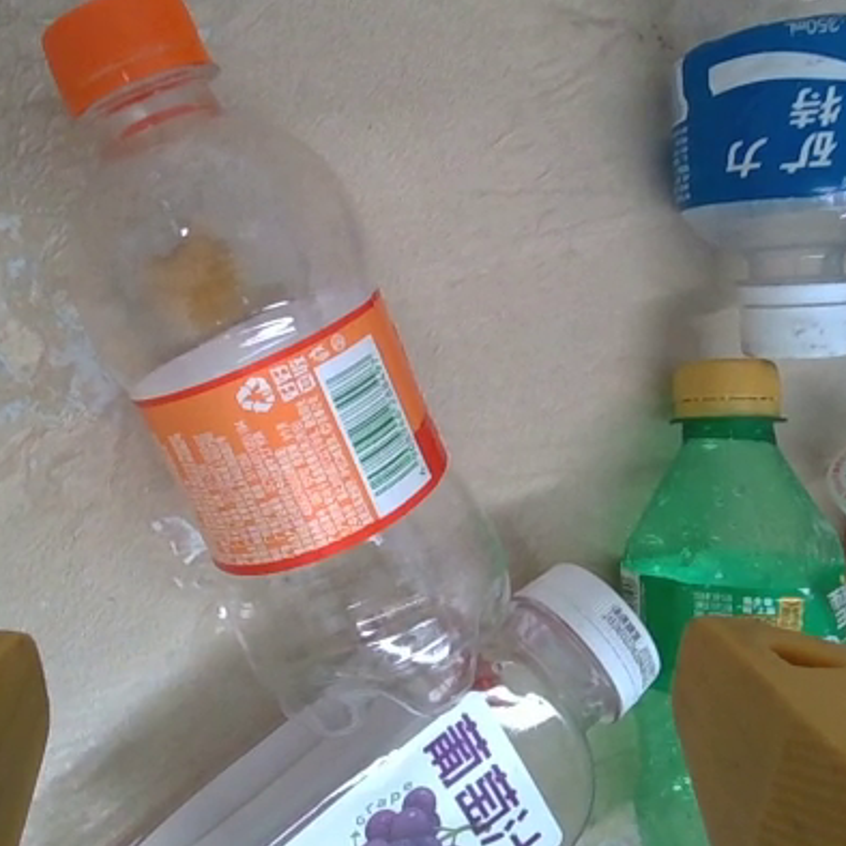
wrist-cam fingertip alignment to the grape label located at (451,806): Right: 0.024 metres, down: 0.108 metres
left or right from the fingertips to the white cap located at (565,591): Right
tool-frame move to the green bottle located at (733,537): Right: 0.104 metres, down: 0.072 metres, forward: 0.114 metres
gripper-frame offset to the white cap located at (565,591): Right: 0.057 metres, down: 0.083 metres, forward: 0.104 metres
